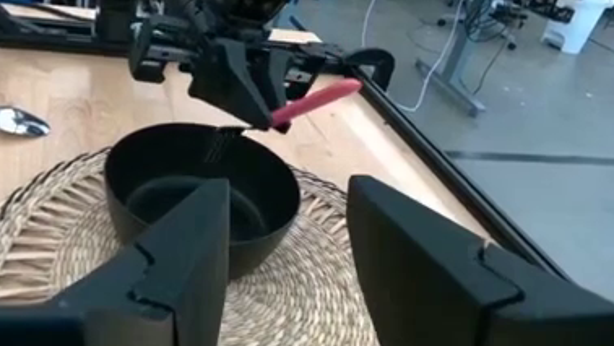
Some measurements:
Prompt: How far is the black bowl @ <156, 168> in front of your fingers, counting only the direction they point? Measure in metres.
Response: Something like 0.336 metres.

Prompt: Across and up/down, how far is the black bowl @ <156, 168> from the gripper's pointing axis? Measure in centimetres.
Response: It's 8.5 centimetres left and 16.6 centimetres down in the gripper's frame.

